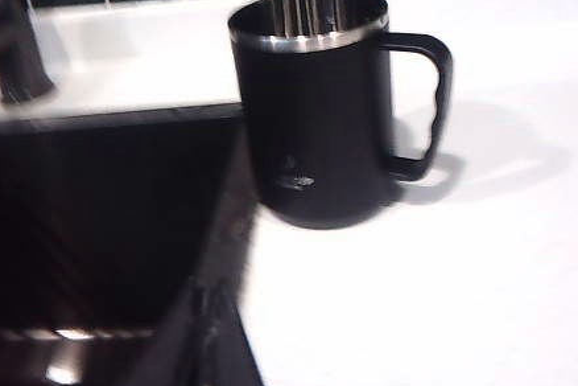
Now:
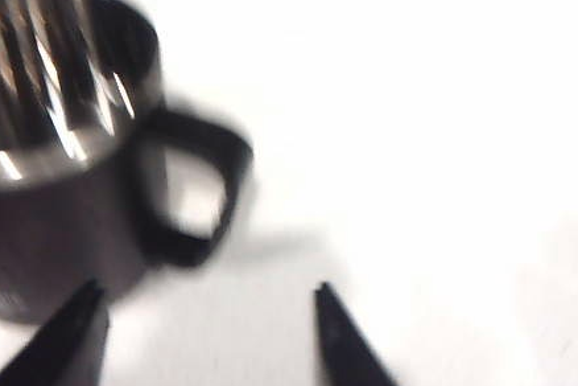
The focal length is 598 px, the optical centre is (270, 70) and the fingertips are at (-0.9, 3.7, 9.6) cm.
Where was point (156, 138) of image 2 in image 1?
[384, 51]
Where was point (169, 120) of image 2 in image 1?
[392, 36]
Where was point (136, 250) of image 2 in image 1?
[374, 160]
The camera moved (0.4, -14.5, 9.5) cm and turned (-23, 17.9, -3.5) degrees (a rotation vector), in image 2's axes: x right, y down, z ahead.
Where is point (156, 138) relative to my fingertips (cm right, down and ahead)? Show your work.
Same point in image 1: (384, 51)
Lens distortion: small
With the camera's turn undone = (384, 51) rotated by (23, -17.9, 3.5) degrees = (204, -205)
Disparity in y = -205 - 138 = -343 px
Pixels from centre = -205 - 70 = -275 px
Depth = (focal length · move down - pixels from centre · move ahead) / disparity = (598 · (-14.5) - (-275) · 9.5) / (-343) = (-8671 - (-2612.5)) / (-343) = -6058.5 / (-343) = 17.7 cm
Right of the camera = (x - centre x) · depth / focal length = (156 - 270) · 17.7 / 598 = -3.4 cm
Down from the camera = (y - centre y) · depth / focal length = (138 - 70) · 17.7 / 598 = 2.0 cm
Offset = (right, down, depth) - fingertips = (-3.4, 2.0, 17.7) - (-0.9, 3.7, 9.6) = (-2.5, -1.7, 8.1) cm
Is that point where the fingertips would close? no
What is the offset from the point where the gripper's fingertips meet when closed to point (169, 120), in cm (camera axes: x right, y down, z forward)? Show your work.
Same point in image 1: (392, 36)
Lens distortion: small
With the camera's turn undone = (392, 36) rotated by (23, -17.9, 3.5) degrees = (214, -221)
Disparity in y = -221 - 120 = -341 px
Pixels from centre = -221 - 70 = -291 px
Depth = (focal length · move down - pixels from centre · move ahead) / disparity = (598 · (-14.5) - (-291) · 9.5) / (-341) = (-8671 - (-2764.5)) / (-341) = -5906.5 / (-341) = 17.3 cm
Right of the camera = (x - centre x) · depth / focal length = (169 - 270) · 17.3 / 598 = -2.9 cm
Down from the camera = (y - centre y) · depth / focal length = (120 - 70) · 17.3 / 598 = 1.4 cm
Offset = (right, down, depth) - fingertips = (-2.9, 1.4, 17.3) - (-0.9, 3.7, 9.6) = (-2.0, -2.3, 7.7) cm
Is that point where the fingertips would close? no
